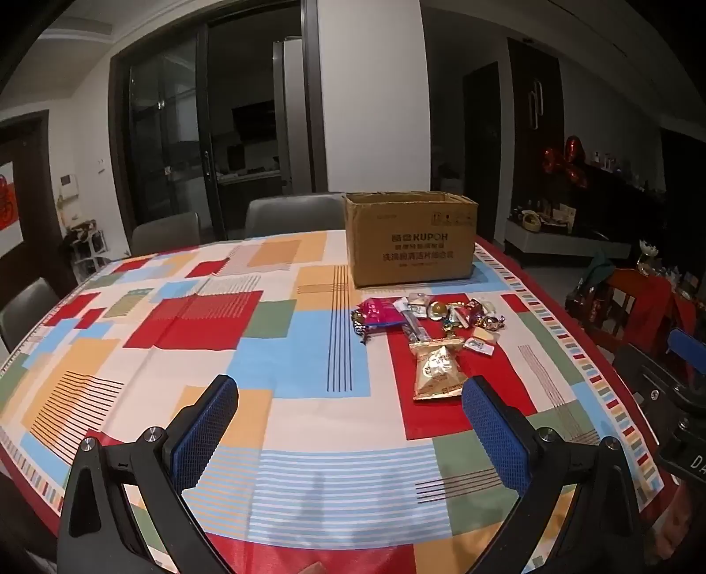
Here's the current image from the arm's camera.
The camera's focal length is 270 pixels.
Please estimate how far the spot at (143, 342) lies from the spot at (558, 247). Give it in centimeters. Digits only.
292.6
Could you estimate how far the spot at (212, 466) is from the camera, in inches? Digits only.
8.2
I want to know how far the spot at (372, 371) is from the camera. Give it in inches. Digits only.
12.7
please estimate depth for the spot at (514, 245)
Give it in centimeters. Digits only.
220.0
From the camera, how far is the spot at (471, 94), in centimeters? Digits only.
241.5
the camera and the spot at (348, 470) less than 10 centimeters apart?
No.
